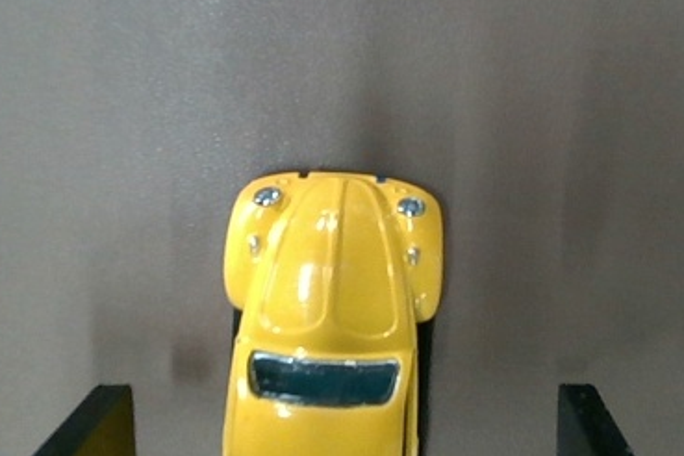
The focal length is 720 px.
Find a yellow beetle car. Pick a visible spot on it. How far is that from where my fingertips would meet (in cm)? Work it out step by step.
Where the fingertips would meet: pixel (348, 398), depth ≈ 16.4 cm
Yellow beetle car: pixel (332, 262), depth ≈ 14.4 cm
Ahead = object depth − fingertip depth = 14.4 − 16.4 = -2.0 cm
Right of the fingertips ≈ -0.2 cm
Down from the fingertips ≈ -3.5 cm
Distance = √(ahead² + right² + down²) = √((-2.0)² + (-0.2)² + (-3.5)²) = 4.0 cm
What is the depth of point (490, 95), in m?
0.172
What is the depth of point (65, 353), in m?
0.174
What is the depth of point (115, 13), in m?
0.170
